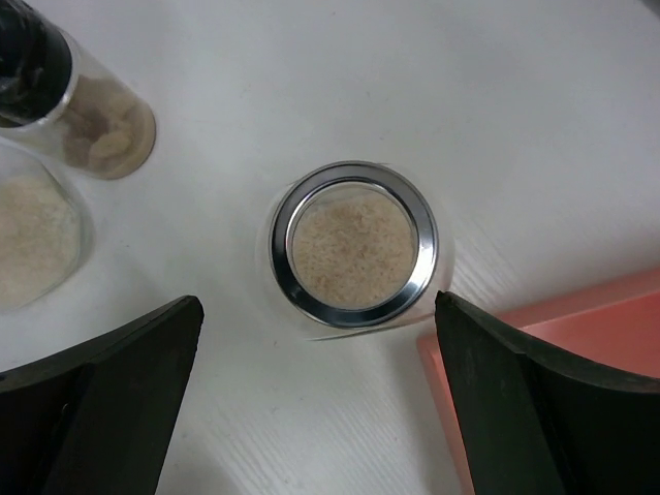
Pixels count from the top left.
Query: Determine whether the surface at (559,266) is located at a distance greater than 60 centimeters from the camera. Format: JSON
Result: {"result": false}
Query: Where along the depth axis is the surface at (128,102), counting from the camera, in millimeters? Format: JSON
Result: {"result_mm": 249}
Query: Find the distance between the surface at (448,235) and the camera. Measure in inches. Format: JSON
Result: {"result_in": 10.3}
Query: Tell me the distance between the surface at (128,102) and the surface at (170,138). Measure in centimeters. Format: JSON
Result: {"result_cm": 3.7}
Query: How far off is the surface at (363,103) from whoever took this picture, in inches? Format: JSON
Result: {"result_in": 10.7}
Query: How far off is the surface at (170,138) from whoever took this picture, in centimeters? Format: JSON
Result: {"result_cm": 28.0}
